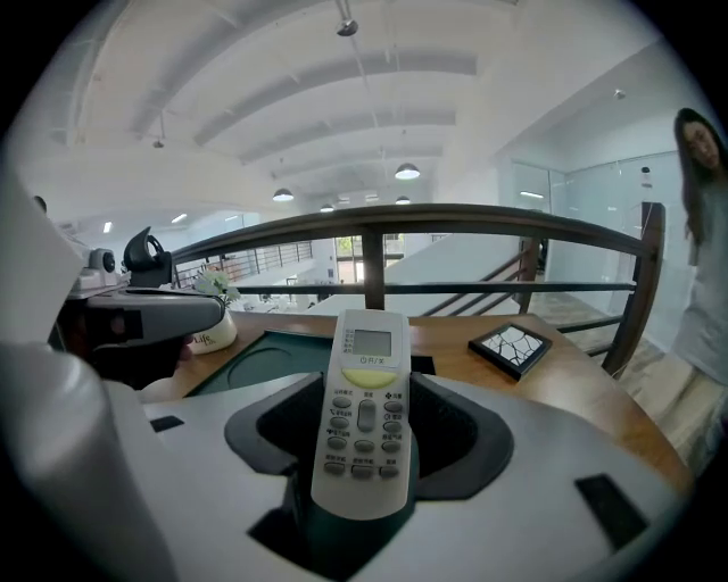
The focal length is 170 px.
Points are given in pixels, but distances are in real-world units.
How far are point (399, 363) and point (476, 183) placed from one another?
13.742 ft

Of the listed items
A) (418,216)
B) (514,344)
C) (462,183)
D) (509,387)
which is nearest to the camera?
(509,387)

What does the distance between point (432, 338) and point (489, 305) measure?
200.4 cm

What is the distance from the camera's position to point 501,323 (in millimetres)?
356

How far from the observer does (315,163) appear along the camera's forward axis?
4435 mm

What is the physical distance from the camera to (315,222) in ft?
1.526

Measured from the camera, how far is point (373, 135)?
11.265 feet

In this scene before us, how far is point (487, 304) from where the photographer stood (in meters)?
1.827

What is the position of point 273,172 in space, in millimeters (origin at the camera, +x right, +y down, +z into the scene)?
(-2933, -3817, 4554)

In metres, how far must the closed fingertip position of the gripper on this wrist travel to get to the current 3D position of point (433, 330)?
0.310

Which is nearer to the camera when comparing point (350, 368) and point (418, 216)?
point (350, 368)

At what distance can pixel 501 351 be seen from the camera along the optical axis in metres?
0.250

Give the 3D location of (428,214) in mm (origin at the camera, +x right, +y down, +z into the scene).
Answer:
(164, -196, 409)

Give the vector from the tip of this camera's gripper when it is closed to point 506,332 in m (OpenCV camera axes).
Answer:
(0.308, 0.036, 0.194)

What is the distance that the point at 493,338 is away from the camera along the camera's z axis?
0.957 feet

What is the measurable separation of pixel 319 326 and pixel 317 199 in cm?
686.5

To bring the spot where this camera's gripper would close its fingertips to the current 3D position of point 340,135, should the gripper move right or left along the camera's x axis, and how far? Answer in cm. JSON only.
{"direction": "left", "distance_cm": 57.4}

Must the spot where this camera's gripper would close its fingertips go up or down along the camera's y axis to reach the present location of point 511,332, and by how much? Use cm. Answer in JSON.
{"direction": "down", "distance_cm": 3.7}

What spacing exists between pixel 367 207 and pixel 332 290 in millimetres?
272

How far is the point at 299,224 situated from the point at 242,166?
230.55 inches

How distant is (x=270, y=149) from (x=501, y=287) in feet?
18.488

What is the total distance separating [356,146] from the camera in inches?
150.55

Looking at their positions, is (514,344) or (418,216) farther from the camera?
(418,216)

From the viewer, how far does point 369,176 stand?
5418mm

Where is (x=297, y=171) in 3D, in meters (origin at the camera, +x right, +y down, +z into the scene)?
(-2.166, -3.859, 4.725)

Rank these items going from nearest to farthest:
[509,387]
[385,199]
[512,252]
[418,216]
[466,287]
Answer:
[509,387] < [418,216] < [466,287] < [512,252] < [385,199]
